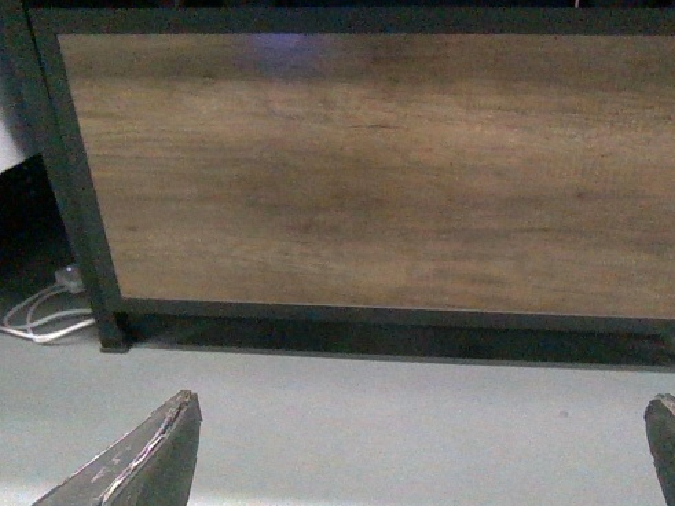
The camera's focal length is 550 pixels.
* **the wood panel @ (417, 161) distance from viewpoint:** 73 centimetres.
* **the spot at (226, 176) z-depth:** 77 centimetres.
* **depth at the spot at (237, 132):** 74 centimetres.
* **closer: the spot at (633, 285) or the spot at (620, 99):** The spot at (620, 99).
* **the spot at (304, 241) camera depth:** 80 centimetres.
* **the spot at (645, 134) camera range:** 67 centimetres.
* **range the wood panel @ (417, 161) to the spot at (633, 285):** 37 centimetres.
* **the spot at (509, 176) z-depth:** 72 centimetres.
